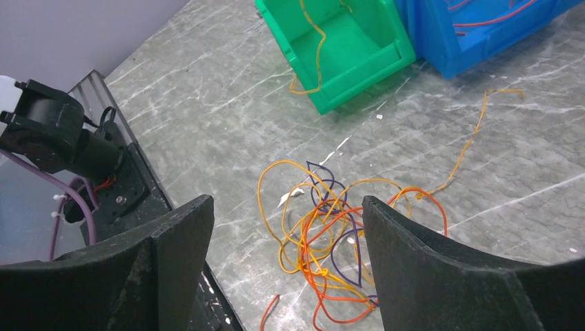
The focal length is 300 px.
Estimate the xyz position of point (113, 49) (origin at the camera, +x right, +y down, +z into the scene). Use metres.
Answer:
(-0.390, -0.241, 0.626)

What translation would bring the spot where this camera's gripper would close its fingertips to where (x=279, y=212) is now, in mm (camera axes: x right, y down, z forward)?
(-14, 35, 181)

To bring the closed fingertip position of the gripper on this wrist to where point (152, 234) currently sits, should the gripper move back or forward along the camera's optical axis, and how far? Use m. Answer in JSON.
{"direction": "back", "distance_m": 0.057}

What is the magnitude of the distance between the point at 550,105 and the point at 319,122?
8.97 inches

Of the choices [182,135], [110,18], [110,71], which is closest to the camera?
[182,135]

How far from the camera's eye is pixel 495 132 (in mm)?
286

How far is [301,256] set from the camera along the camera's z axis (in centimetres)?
29.8

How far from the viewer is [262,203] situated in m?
0.344

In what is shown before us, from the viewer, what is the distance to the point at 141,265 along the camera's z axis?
0.081m

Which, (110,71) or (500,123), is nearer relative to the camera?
(500,123)

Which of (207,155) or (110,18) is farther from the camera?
(110,18)

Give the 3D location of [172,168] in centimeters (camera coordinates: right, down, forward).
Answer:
(-17.6, 0.6, 42.1)

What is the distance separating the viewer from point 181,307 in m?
0.109

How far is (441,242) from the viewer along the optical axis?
8.6 cm

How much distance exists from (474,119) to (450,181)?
0.233 feet

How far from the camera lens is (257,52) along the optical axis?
0.465m

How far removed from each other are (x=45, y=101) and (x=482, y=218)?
0.482m

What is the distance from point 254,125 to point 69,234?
1.040ft

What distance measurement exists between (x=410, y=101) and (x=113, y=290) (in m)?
0.329

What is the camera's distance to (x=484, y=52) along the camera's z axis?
0.287m

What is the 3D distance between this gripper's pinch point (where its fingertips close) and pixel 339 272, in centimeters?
16.1

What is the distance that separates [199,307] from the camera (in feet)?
1.029

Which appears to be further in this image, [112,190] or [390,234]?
[112,190]

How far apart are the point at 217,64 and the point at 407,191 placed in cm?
36.4

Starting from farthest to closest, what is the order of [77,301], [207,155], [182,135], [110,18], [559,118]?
1. [110,18]
2. [182,135]
3. [207,155]
4. [559,118]
5. [77,301]

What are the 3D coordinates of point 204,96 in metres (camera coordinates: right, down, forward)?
(-0.146, -0.106, 0.466)

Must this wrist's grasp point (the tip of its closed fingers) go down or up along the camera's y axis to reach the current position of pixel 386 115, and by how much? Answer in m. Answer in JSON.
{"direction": "up", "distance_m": 0.073}
